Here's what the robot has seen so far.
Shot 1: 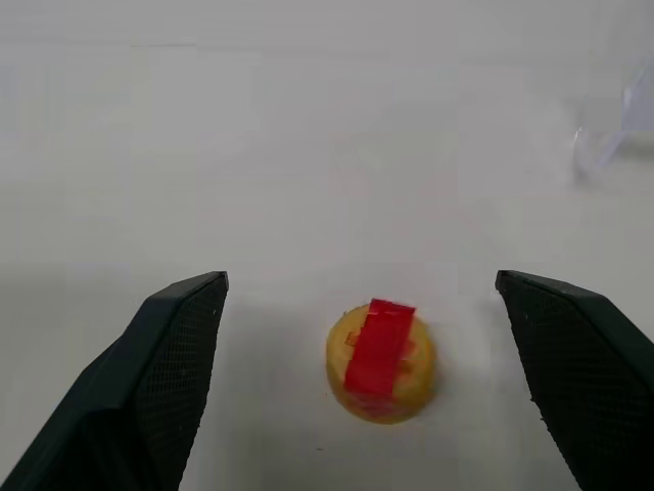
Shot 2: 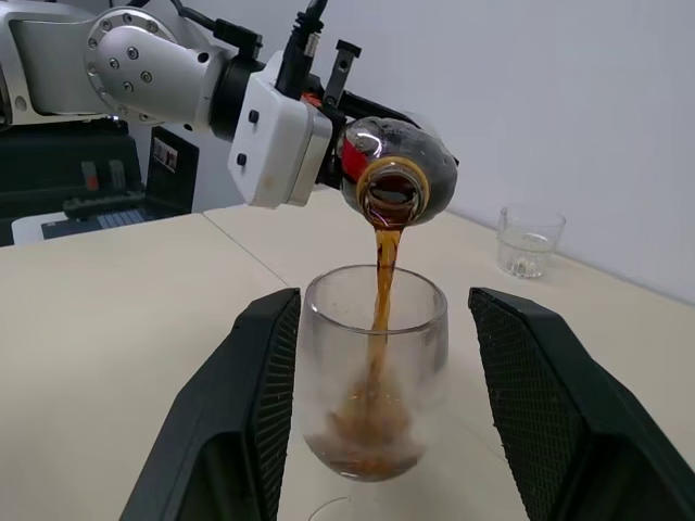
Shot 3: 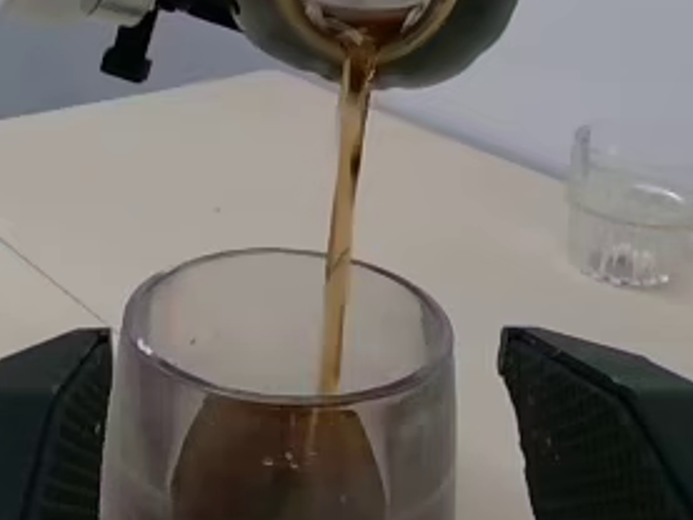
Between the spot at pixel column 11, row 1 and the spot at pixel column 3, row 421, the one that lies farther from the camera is the spot at pixel column 11, row 1.
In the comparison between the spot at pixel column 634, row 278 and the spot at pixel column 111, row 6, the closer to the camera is the spot at pixel column 111, row 6.
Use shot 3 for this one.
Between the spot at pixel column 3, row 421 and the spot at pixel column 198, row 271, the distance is 104mm.
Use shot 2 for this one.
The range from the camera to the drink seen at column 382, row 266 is 178mm.
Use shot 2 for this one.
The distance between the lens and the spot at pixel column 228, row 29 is 233mm.
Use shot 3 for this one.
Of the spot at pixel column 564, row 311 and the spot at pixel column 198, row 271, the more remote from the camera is the spot at pixel column 564, row 311.
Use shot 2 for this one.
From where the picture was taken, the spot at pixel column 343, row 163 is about 191mm away.
